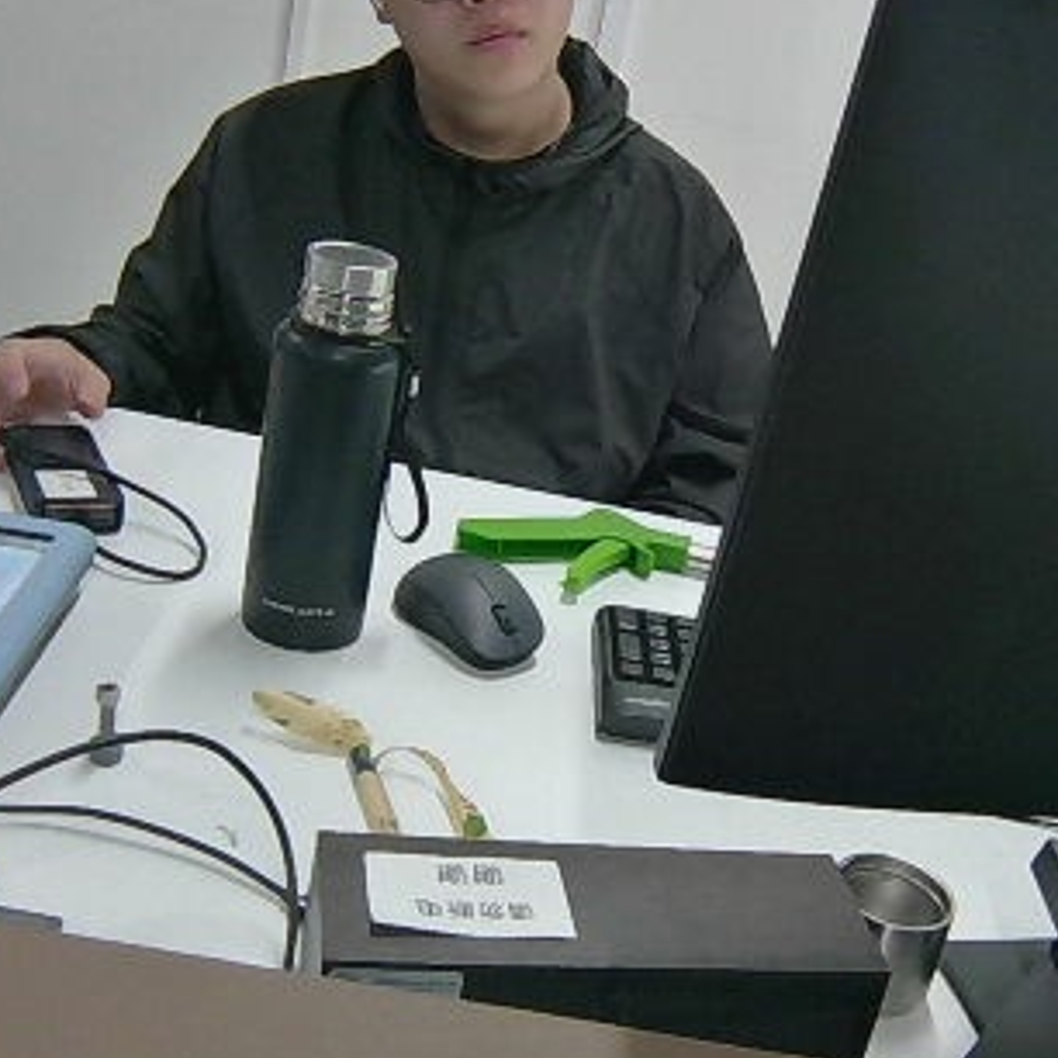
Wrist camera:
Relative to the camera, the dark flask located at 337,354 sits at a depth of 84.5 cm.
The longest side of the dark flask located at 337,354 is approximately 23.0 cm.
Edge to edge, the mouse located at 458,603 spans 6.2 cm.
The dark flask located at 337,354 is roughly 6.7 cm across.
The real-world length of the mouse located at 458,603 comes to approximately 8.9 cm.
